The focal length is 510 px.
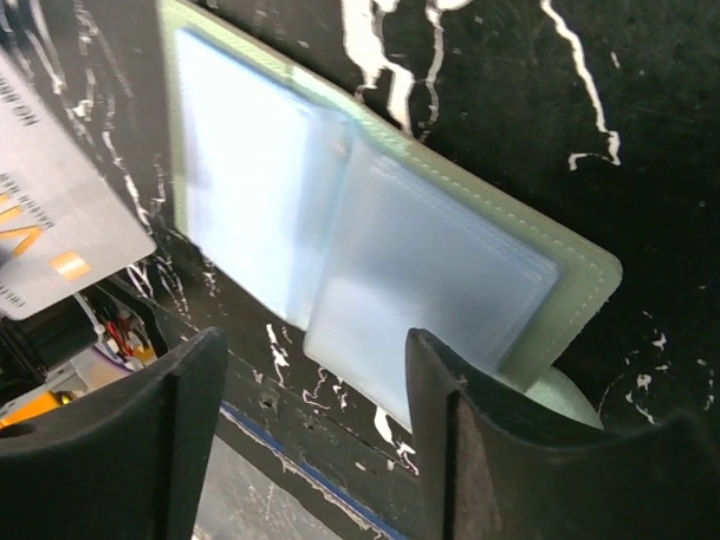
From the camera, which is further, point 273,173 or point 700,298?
point 273,173

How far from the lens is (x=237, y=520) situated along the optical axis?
0.516 m

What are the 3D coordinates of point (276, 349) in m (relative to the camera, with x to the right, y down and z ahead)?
(-0.042, 0.039, 0.251)

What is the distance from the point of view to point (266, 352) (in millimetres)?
260

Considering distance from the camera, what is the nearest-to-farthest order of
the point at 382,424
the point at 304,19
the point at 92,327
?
the point at 304,19 < the point at 382,424 < the point at 92,327

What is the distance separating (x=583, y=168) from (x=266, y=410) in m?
0.244

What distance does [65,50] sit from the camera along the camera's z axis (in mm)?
234

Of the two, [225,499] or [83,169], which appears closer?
[83,169]

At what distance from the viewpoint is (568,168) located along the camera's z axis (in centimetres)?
11.2

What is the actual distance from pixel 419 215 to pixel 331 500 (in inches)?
8.89

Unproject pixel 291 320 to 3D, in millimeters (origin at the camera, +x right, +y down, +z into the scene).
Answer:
(-28, 21, 207)

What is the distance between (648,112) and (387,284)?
84 millimetres

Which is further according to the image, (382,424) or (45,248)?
(382,424)

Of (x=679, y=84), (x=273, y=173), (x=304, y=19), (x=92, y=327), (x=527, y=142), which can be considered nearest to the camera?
(x=679, y=84)

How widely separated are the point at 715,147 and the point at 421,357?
7.0 centimetres

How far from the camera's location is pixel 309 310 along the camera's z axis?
19.5cm

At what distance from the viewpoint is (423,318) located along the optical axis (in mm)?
156

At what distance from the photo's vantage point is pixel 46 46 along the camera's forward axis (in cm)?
24.6

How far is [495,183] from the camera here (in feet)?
0.413

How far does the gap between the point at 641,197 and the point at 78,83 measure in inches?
9.84

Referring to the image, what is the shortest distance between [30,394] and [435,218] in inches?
14.00

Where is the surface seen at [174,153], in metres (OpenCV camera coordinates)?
(-0.075, -0.047, 0.205)

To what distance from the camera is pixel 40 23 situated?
0.777 feet
